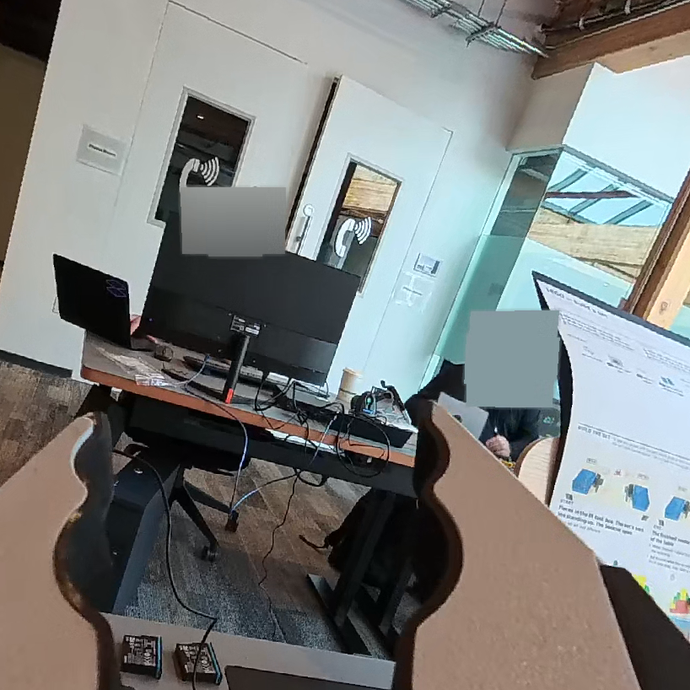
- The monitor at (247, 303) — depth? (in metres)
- About 1.850 m
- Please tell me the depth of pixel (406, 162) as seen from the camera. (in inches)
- About 198.3 in
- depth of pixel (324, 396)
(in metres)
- About 2.240 m
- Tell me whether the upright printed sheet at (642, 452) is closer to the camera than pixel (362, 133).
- Yes
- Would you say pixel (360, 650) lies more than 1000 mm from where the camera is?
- Yes
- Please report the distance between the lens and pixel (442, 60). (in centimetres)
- About 500.7 cm
